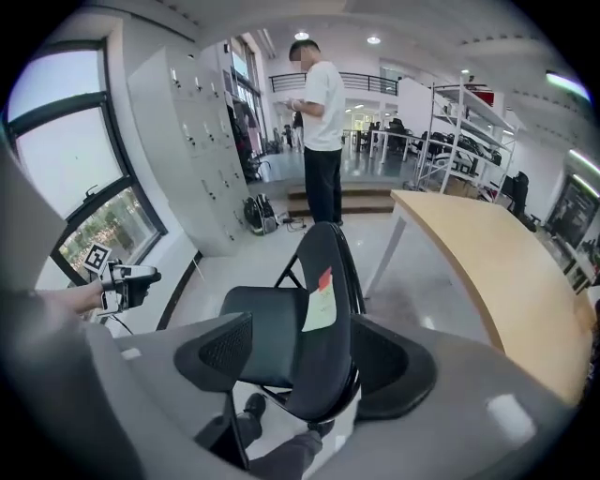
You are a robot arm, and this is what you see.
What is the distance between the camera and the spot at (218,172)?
Around 111.6 cm.
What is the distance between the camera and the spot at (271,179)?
Around 221.8 cm.
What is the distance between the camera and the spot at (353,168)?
Around 251.4 cm.
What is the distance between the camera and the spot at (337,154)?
Around 94.0 cm.
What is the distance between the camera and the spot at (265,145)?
Around 469.5 cm.
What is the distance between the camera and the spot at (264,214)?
Around 144.8 cm.
